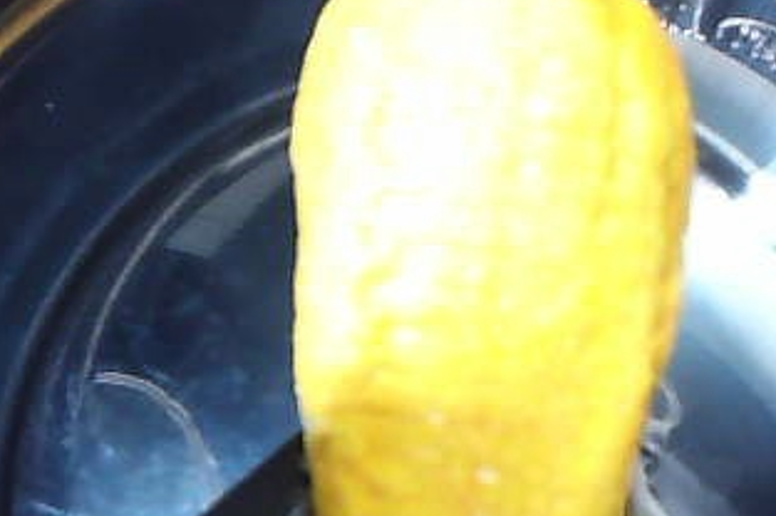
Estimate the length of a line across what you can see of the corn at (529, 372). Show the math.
Physical size ≈ 3.4 cm
Endpoints: (296, 367), (660, 375)
Size in the image = √((660 - 296)² + (375 - 367)²) = 364 px
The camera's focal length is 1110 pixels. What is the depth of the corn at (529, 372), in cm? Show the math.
Distance from the camera = focal length · physical size / size in the image = 1110 · 3.4 / 364 = 10.4 cm
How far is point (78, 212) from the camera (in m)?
0.166
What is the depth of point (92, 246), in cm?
17.0
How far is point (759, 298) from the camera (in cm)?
17.0
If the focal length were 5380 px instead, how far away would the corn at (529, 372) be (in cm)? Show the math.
Distance from the camera = focal length · physical size / size in the image = 5380 · 3.4 / 364 = 50.3 cm
